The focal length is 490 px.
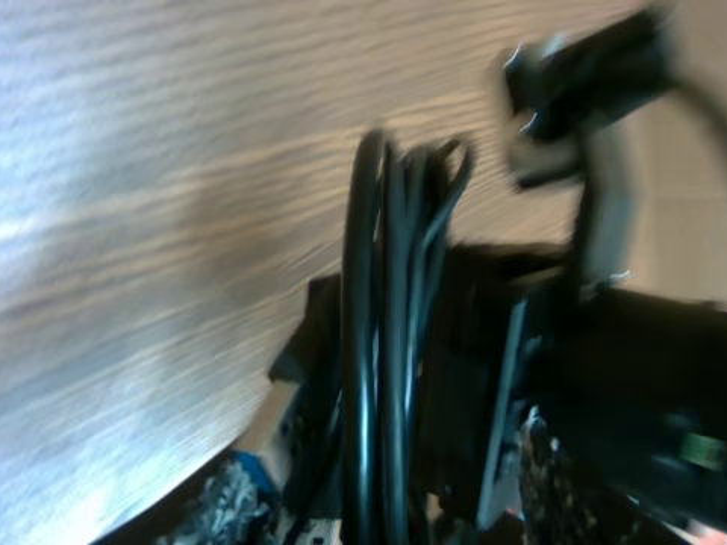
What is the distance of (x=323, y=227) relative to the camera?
1.145 feet

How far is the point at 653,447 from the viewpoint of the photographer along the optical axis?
4.34 inches

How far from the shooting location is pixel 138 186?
0.271 m

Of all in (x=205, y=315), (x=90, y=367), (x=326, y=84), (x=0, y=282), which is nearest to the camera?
(x=0, y=282)

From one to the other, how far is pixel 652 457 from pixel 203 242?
0.829 ft

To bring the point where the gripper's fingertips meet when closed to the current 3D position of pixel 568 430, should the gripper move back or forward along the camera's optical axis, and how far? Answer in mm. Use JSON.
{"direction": "forward", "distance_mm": 29}

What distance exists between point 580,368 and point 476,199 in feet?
1.153

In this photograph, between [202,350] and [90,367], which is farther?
[202,350]

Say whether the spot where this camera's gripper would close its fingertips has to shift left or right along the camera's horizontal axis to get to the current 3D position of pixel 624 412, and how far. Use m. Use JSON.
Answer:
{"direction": "right", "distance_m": 0.056}

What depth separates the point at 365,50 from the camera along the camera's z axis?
0.357m

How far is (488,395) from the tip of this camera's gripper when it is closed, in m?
0.030

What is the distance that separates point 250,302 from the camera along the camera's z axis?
31.9 centimetres

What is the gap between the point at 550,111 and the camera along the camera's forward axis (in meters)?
0.126

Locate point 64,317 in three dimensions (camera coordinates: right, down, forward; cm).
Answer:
(-14.6, 2.2, 25.6)

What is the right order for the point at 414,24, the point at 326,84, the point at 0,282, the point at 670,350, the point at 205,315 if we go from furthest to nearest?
the point at 414,24 > the point at 326,84 > the point at 205,315 > the point at 0,282 > the point at 670,350

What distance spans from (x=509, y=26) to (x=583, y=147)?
1.337 feet

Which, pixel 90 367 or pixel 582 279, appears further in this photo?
pixel 90 367

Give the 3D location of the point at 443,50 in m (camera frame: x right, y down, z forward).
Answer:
(0.068, -0.187, 0.409)

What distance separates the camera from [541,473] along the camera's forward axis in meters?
0.078

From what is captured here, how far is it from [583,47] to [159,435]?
28.5cm

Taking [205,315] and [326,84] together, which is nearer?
[205,315]

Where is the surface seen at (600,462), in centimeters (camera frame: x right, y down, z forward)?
(6.1, 4.9, 12.1)

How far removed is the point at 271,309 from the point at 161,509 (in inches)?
10.57

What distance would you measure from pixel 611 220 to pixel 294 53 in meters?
0.256

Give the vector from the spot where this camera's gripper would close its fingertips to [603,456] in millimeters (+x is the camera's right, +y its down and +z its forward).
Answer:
(53, 13, 25)

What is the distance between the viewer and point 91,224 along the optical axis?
25.9 cm

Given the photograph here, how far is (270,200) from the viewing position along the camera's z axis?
321 mm
